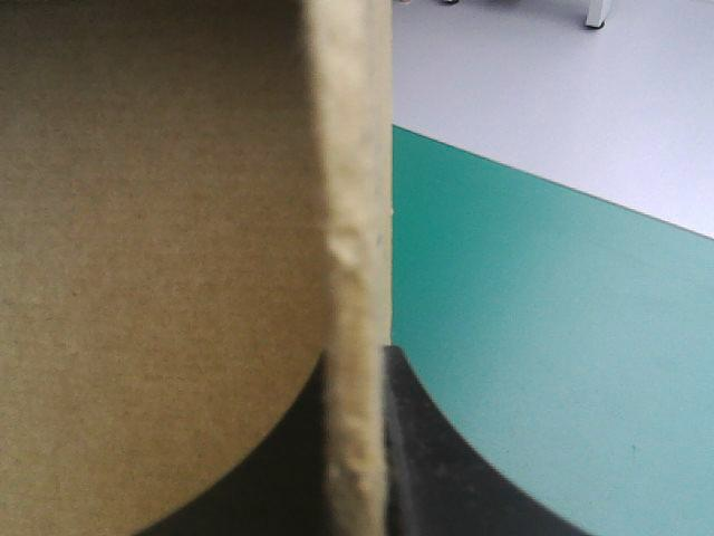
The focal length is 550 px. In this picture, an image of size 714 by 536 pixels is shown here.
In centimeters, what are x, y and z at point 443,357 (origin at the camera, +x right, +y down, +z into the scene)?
(7.9, 10.4, 49.7)

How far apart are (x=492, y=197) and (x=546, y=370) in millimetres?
202

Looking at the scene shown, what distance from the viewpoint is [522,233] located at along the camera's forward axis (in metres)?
0.560

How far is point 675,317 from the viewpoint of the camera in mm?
475

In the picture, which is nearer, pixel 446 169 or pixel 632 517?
pixel 632 517

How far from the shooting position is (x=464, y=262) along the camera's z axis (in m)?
0.553

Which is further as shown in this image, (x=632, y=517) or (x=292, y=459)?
(x=632, y=517)

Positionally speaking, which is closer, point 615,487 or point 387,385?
point 387,385

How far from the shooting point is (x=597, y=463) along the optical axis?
16.50 inches

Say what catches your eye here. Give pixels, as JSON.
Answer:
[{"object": "box", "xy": [146, 223]}]

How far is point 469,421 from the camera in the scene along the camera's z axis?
458mm

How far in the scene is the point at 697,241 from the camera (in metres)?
0.515

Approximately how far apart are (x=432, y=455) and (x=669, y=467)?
41.8 cm

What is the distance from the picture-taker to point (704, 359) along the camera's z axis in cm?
45.0

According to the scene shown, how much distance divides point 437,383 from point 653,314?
195 mm

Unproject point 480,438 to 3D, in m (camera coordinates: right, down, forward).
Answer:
(0.100, 0.159, 0.448)

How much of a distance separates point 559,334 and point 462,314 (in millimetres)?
86

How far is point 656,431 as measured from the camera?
42.4cm
